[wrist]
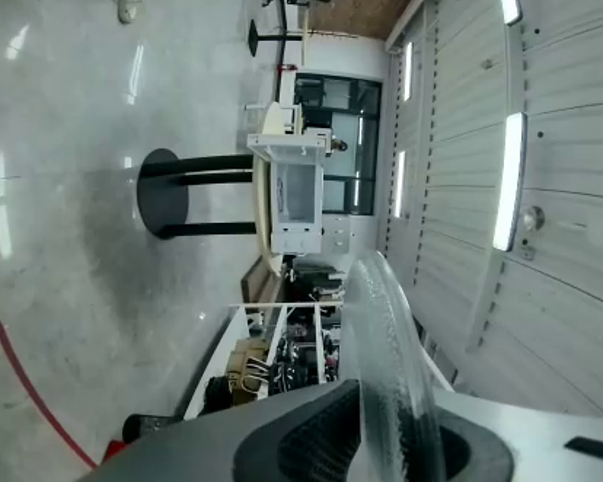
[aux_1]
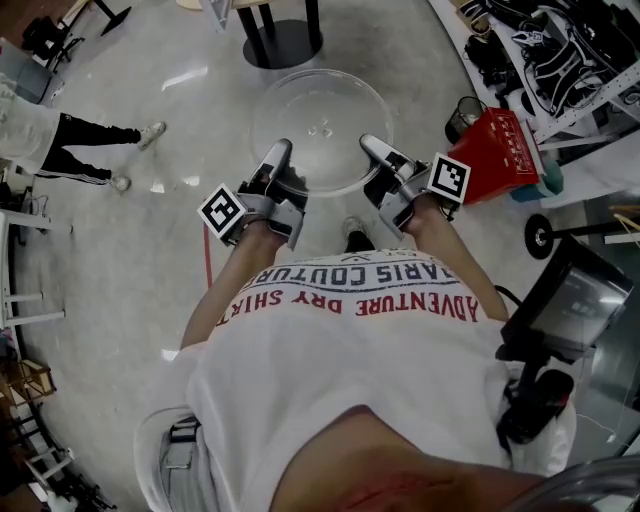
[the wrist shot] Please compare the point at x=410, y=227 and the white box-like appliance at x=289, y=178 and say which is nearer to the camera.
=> the white box-like appliance at x=289, y=178
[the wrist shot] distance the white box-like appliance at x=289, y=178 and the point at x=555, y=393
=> approximately 2.7 meters
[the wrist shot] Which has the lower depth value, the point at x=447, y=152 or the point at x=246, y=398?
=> the point at x=246, y=398
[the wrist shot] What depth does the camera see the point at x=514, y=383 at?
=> approximately 1.3 meters
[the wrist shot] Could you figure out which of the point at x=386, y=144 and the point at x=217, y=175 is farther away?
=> the point at x=386, y=144
